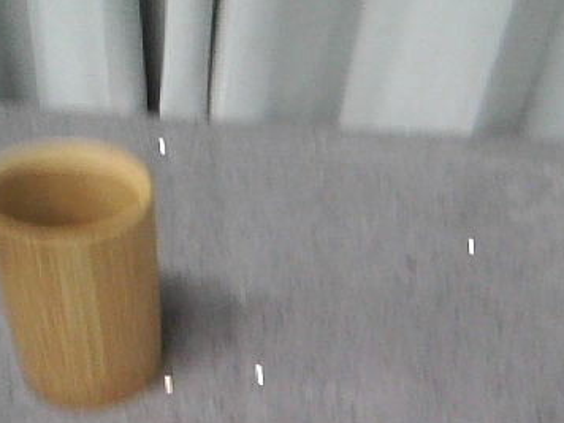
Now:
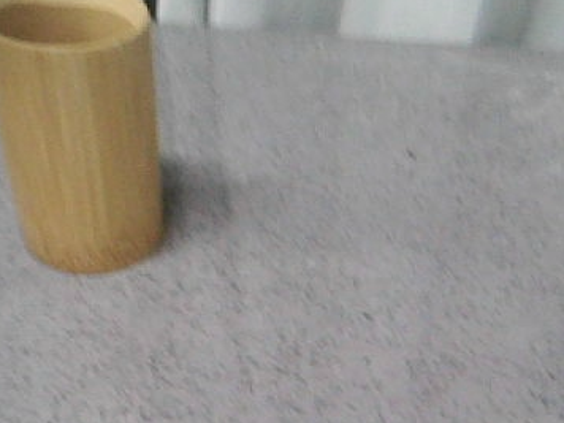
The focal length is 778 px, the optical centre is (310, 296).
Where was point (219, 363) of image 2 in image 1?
out of view
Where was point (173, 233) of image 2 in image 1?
[172, 361]
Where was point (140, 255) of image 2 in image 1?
[139, 388]
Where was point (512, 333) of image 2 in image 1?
out of view
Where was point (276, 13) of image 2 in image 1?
[277, 106]
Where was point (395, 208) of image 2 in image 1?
[392, 326]
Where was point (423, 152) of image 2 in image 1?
[421, 261]
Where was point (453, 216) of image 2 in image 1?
[451, 334]
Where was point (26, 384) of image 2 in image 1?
out of view
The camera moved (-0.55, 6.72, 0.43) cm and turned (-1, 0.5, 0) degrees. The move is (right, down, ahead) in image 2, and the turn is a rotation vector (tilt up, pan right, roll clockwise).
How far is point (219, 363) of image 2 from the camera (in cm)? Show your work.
Match in image 1: out of view, so can't triangulate
Estimated depth: about 38.6 cm
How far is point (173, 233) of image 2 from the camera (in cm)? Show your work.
Match in image 1: (172, 361)
Lens distortion: small
Without the rotation = (172, 361) rotated by (1, -0.5, 0) degrees = (165, 347)
Disparity in y = 347 - 233 = 114 px
Pixels from centre = 347 - 296 = 51 px
Depth = (focal length * move down - pixels from centre * move ahead) / disparity = (778 * 6.72 - 51 * 0.43) / 114 = (5228.16 - 21.93) / 114 = 5206.23 / 114 = 45.7 cm
